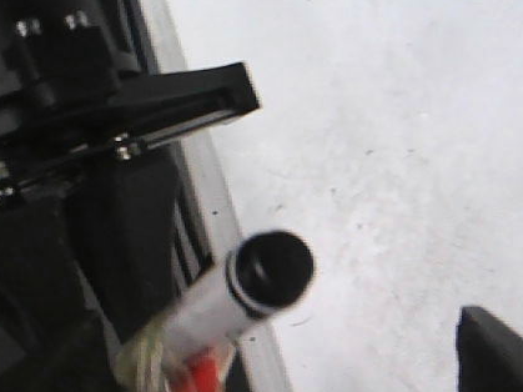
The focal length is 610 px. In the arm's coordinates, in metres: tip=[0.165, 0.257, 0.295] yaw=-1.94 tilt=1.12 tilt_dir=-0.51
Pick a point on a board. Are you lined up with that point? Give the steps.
Board: at (446, 85)
Going straight down, the gripper lands at: (291, 350)
Gap right in the image ~ 0.101 m
Gap up in the image ~ 0.182 m
Image right, in the arm's axes = (cos(yaw), sin(yaw)) = (cos(-1.94), sin(-1.94)) = (-0.361, -0.933)
Image up, in the arm's axes = (-sin(yaw), cos(yaw)) = (0.933, -0.361)
Move = gap right * image right + gap up * image up = 0.101 * (-0.361, -0.933) + 0.182 * (0.933, -0.361) = (0.133, -0.160) m
Target = tip + move = (0.165, 0.257) + (0.133, -0.160) = (0.298, 0.097) m
Distance to move = sqrt(0.133**2 + (-0.160)**2) = 0.208 m
Lined up (within 0.02 m)? 0.208 >= 0.02, so no
